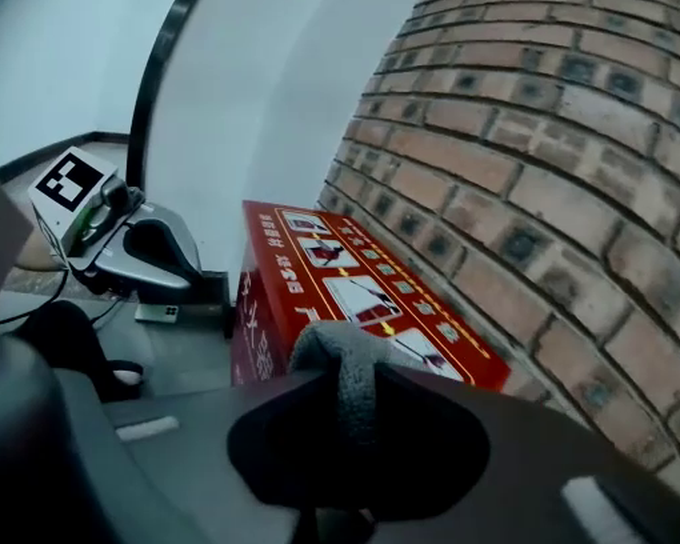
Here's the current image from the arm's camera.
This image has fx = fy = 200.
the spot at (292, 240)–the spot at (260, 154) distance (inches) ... 16.1
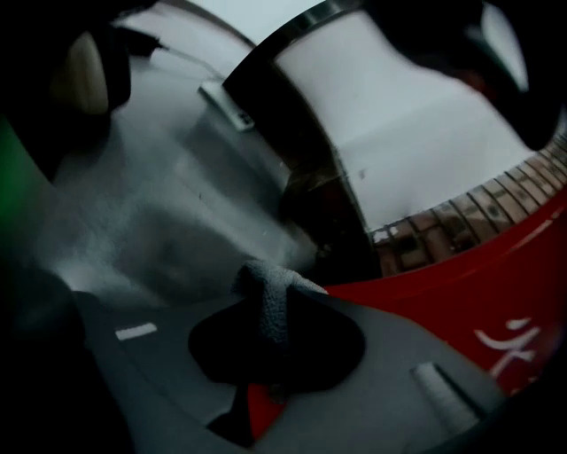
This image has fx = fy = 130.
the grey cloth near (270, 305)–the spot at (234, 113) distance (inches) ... 15.8
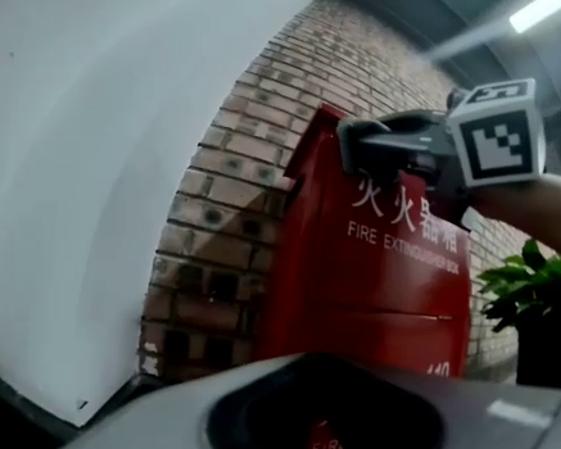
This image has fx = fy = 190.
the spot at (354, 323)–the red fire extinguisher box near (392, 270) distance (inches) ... 3.3
